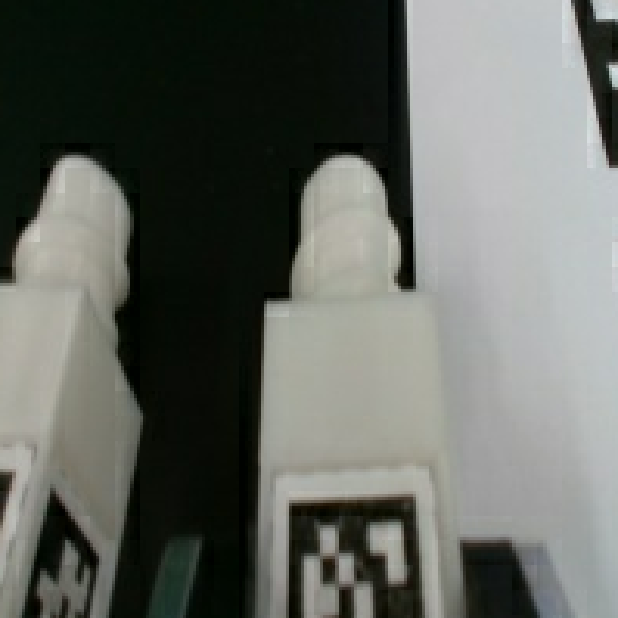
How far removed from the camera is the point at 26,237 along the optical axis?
0.111m

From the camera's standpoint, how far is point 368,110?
0.151 meters

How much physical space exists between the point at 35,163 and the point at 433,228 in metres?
0.124

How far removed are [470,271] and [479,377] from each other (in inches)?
0.71

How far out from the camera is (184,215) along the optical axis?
0.470ft

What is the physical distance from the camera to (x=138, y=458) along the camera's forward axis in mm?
118

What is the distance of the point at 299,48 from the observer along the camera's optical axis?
164 millimetres

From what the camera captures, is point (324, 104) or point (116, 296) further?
point (324, 104)

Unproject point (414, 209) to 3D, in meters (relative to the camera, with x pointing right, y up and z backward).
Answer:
(0.029, 0.015, -0.135)

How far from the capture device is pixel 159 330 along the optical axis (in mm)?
130

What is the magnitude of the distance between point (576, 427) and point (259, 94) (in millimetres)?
105

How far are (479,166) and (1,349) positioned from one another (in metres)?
0.118

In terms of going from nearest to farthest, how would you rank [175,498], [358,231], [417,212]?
[358,231] < [175,498] < [417,212]

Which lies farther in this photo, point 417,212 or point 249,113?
point 249,113

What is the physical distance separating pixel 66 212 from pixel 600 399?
4.88 inches

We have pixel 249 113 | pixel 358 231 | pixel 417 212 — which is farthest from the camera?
pixel 249 113

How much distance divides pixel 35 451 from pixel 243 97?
3.66 inches

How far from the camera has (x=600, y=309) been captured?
118mm

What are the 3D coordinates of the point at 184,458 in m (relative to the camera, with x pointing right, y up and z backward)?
(-0.029, -0.020, -0.117)

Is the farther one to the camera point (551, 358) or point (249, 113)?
point (249, 113)

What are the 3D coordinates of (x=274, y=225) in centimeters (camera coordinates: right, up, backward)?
(-1.0, 1.3, -13.9)

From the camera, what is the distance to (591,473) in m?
0.105

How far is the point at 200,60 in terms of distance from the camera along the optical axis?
16.7cm
